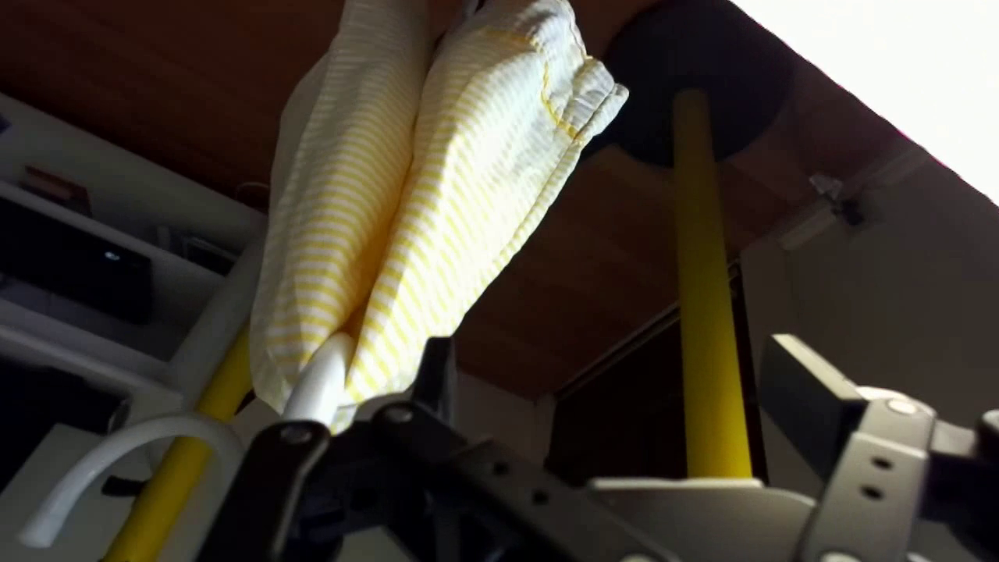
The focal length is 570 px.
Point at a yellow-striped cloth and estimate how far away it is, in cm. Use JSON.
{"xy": [431, 162], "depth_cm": 28.5}
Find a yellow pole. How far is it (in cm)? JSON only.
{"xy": [712, 387], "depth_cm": 63.6}
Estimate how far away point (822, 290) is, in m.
1.137
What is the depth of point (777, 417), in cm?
15.2
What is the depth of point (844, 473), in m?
0.089
